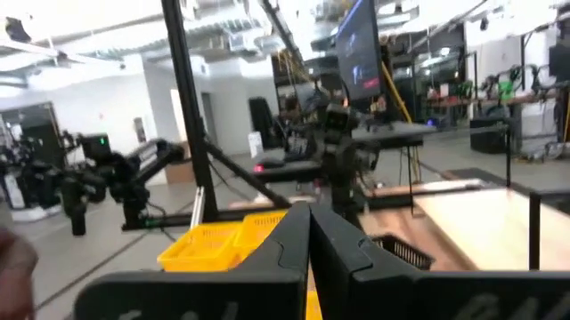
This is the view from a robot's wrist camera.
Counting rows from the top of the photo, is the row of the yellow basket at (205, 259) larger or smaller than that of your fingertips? larger
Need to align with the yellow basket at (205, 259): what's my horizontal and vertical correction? left by 0.143 metres, then down by 0.268 metres
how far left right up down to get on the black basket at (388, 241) right by 0.159 metres, then down by 0.229 metres
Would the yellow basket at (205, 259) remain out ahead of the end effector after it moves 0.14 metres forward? yep
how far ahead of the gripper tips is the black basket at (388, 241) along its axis about 0.297 metres
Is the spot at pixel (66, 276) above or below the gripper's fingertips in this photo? below
